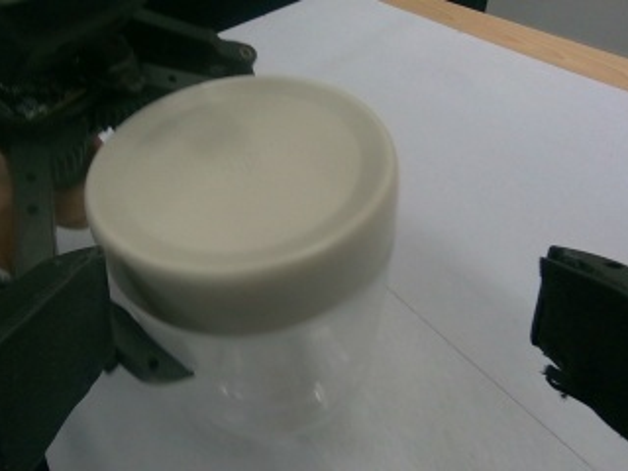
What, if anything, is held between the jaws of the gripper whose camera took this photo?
Nothing clearly held; its jaws are open
If I'm looking through this camera, how far away is pixel <432, 240>? Tell me briefly.
The camera sees pixel <432, 240> at a depth of 28.7 centimetres.
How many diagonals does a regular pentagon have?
A regular pentagon has five diagonals.
What's the depth to pixel <212, 53>? Tell me briefly.
The camera depth at pixel <212, 53> is 16.3 centimetres.
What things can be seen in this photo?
Lidded clear jar, black robotic parts, white tabletop, wooden edge
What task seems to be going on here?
Robot grippers seem to be handling a container, perhaps to grasp it or open it.
